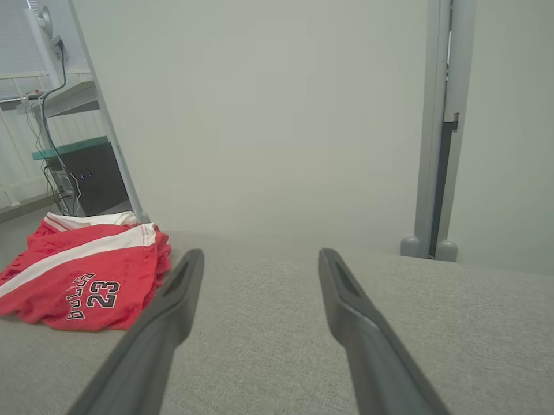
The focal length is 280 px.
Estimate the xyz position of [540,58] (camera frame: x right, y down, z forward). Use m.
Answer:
(0.407, -0.231, 0.467)

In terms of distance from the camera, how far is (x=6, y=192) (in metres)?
2.063

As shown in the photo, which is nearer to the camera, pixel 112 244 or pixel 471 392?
pixel 471 392

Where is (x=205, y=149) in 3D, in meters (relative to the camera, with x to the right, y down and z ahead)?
(-0.211, -0.169, 0.838)

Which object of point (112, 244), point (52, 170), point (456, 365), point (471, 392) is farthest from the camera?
point (52, 170)

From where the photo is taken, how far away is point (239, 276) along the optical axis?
1.170ft

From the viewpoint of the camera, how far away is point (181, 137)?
2.826ft

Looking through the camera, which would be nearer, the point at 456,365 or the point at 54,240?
the point at 456,365

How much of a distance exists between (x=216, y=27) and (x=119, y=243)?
0.579 metres

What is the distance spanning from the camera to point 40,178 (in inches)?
88.83

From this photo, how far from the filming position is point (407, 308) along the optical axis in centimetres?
27.0

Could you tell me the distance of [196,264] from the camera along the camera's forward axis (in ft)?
0.307

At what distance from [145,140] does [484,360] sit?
3.282ft

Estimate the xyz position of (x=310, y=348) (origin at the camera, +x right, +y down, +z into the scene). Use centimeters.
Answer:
(2.9, 11.9, 23.2)

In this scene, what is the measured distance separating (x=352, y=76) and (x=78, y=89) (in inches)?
46.50

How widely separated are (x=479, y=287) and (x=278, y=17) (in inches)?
24.20

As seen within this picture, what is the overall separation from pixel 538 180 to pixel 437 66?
26.6 cm

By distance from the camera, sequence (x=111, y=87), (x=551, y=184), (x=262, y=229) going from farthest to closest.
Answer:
1. (x=111, y=87)
2. (x=262, y=229)
3. (x=551, y=184)

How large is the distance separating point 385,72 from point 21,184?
276.5cm

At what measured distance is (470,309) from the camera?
264mm

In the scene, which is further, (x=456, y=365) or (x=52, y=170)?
(x=52, y=170)

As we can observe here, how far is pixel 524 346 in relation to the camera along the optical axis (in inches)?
8.57

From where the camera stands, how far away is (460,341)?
8.95 inches
